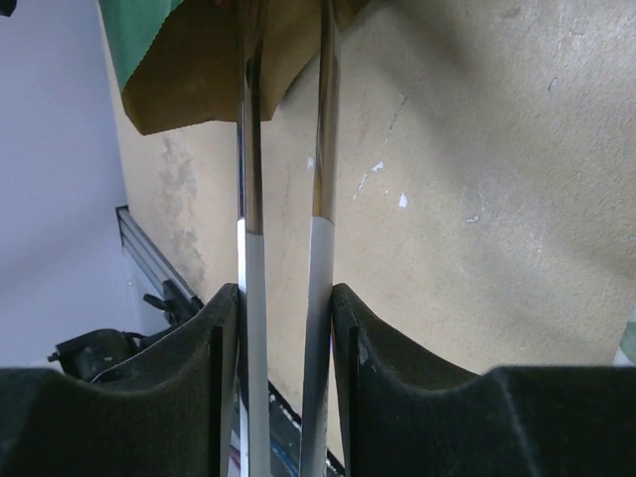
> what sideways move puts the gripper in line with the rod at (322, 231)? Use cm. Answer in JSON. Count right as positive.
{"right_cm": 1.1}
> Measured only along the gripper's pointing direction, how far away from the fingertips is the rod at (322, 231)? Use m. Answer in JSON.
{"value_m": 0.006}
